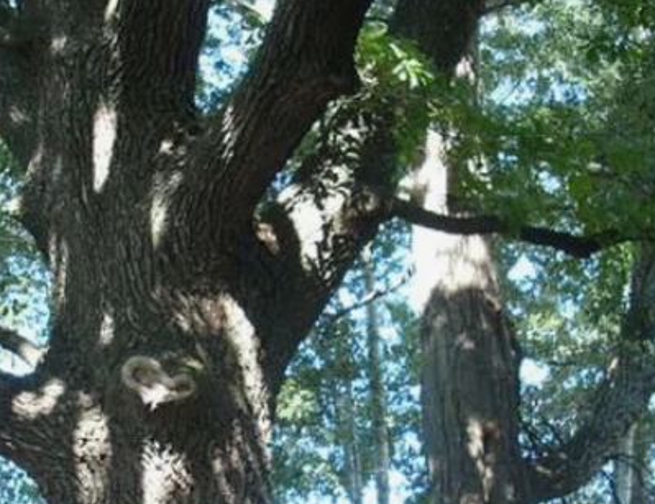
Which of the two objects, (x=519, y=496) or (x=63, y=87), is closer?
(x=63, y=87)

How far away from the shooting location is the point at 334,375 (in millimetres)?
24310

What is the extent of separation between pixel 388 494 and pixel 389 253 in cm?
585

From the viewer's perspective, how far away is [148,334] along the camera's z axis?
25.8 feet

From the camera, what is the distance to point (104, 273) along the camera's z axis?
26.5 feet

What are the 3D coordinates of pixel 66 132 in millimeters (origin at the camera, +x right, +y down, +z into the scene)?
(-1411, -649, 8505)

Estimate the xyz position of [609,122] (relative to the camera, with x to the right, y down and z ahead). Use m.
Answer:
(3.25, -1.49, 18.62)

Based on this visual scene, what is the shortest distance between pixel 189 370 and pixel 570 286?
12782 mm

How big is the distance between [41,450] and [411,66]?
268cm

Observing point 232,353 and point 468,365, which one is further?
point 468,365

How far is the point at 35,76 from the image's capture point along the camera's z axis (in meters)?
9.00

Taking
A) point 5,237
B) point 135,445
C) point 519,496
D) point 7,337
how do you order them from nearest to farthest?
point 135,445 < point 7,337 < point 519,496 < point 5,237

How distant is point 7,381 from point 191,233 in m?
1.21

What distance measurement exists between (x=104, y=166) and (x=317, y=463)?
24758mm

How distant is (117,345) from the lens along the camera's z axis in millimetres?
7876

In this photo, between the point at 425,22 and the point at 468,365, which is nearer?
the point at 425,22

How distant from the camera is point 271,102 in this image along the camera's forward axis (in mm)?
7449

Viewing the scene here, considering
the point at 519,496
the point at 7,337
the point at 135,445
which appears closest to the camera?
the point at 135,445

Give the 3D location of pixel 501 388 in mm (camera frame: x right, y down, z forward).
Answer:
(1715, 1349, 15671)

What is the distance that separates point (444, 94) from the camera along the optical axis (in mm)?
8419

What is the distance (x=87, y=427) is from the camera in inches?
305

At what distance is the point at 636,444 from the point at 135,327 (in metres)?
22.1

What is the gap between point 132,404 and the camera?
7.52 meters
